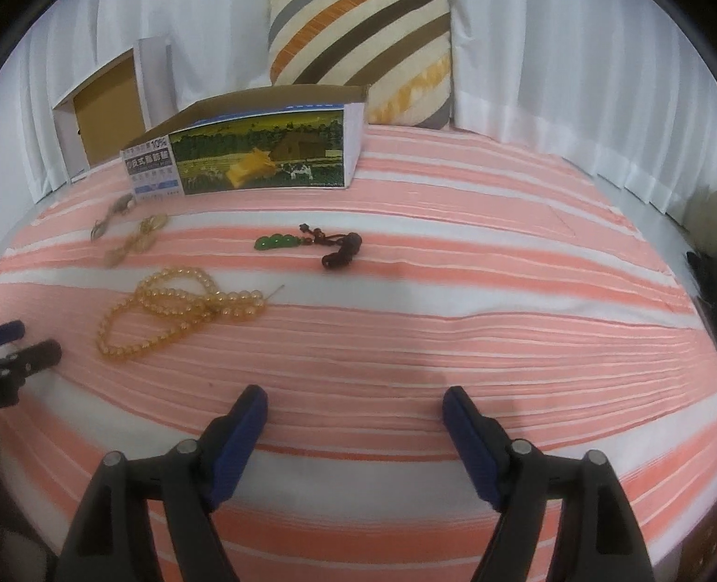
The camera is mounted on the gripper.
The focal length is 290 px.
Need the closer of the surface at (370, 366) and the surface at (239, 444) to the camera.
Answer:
surface at (239, 444)
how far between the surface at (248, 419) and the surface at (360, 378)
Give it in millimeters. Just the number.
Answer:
55
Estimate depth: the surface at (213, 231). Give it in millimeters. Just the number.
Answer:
214
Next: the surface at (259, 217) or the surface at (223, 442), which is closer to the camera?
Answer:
surface at (223, 442)
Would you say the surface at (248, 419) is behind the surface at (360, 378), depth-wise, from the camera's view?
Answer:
no
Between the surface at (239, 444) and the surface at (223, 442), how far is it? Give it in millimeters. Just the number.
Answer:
9
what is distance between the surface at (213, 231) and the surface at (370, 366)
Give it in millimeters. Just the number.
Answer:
175
